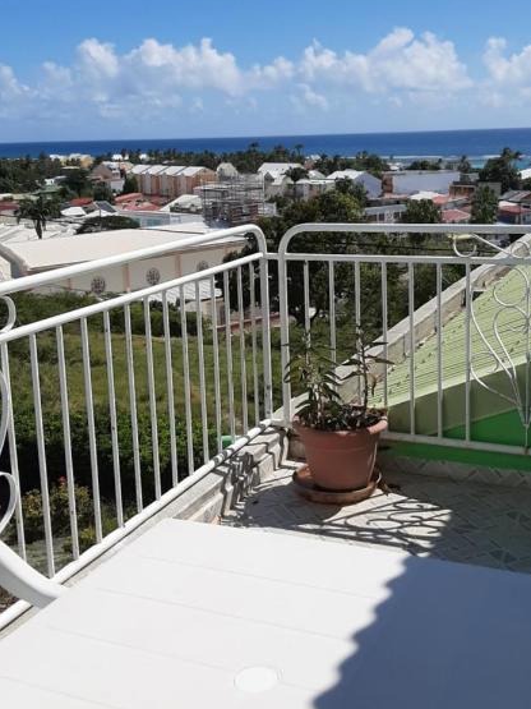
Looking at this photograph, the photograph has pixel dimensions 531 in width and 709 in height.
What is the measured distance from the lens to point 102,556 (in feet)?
10.0

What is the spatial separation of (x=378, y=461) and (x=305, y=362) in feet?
2.31

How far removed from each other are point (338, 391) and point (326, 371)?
1.22 feet

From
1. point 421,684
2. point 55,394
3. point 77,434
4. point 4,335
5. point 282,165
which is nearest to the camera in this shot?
point 421,684

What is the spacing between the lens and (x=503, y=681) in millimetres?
1274

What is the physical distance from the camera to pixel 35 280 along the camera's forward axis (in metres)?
2.53

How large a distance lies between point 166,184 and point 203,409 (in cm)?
5895

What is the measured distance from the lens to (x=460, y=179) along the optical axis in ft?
148

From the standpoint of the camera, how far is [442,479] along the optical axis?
13.2 ft

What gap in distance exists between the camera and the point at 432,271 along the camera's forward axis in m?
14.8

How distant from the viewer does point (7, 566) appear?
1721 millimetres

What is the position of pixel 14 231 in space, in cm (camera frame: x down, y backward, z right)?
(-662, -4480, -1348)

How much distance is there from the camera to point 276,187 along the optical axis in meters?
42.6

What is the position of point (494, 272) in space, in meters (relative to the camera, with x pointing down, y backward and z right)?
(-0.71, -7.11, 1.98)

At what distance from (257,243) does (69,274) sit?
5.19 ft

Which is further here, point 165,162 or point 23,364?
point 165,162

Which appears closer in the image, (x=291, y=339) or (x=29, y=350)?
(x=29, y=350)

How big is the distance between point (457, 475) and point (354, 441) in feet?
2.07

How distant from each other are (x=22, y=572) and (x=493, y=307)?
3888 mm

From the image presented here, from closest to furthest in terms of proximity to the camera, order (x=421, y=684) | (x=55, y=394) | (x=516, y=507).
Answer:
(x=421, y=684), (x=516, y=507), (x=55, y=394)

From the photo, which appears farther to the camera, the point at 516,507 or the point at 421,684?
the point at 516,507

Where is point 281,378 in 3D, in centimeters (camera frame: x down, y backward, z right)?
(12, -420, 8)

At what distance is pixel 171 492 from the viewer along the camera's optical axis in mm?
3606
